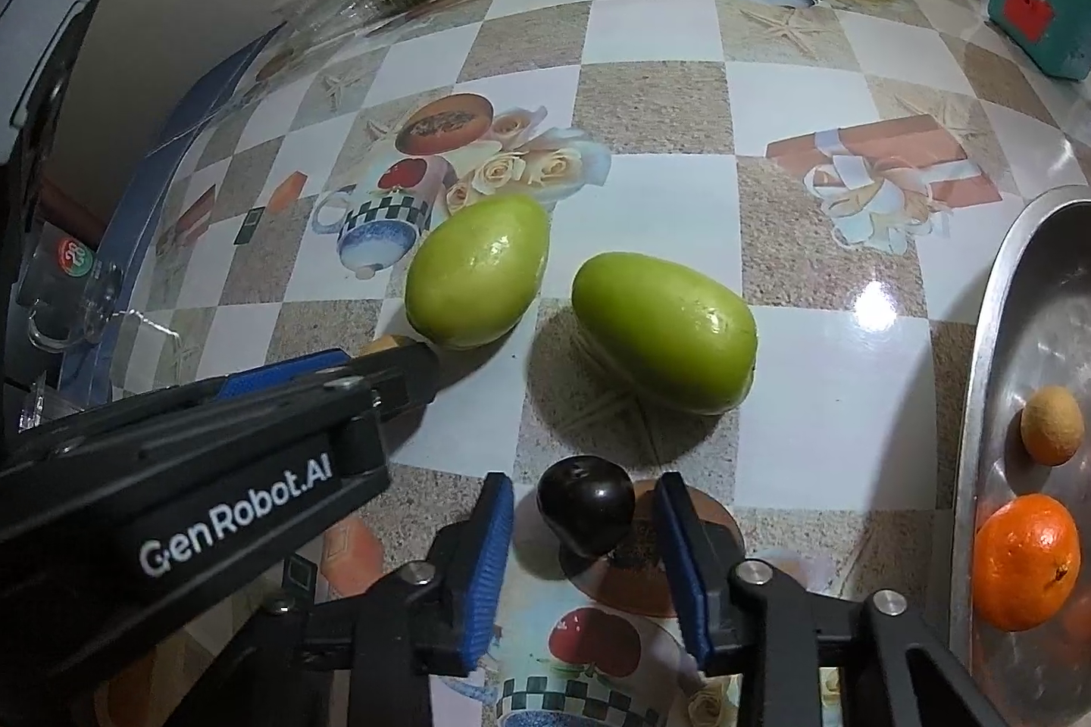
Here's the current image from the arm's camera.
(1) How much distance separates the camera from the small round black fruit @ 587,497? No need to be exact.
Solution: 11 centimetres
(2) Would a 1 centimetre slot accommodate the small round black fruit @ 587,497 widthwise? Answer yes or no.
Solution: no
